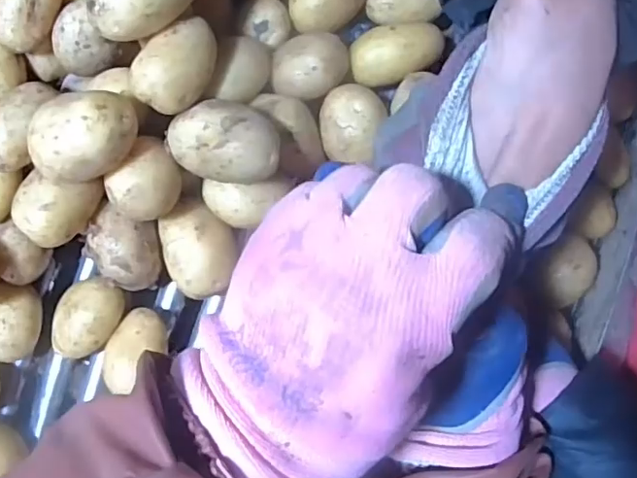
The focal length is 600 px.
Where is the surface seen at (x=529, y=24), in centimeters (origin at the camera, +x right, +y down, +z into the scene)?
(7.9, -8.2, 20.7)

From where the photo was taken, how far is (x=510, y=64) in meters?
0.213

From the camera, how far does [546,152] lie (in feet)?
0.720

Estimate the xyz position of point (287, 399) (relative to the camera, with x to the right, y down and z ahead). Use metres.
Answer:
(-0.010, 0.049, 0.178)

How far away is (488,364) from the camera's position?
240mm

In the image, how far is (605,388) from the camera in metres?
0.327

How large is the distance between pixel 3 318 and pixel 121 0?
21.3 cm

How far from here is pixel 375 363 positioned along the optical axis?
168 millimetres

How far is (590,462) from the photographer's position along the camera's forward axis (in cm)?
27.8

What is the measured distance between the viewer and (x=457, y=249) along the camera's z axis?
182 mm

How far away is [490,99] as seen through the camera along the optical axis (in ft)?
0.720

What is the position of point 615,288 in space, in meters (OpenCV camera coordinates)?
(0.195, 0.031, 0.359)

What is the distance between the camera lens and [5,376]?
0.379 m
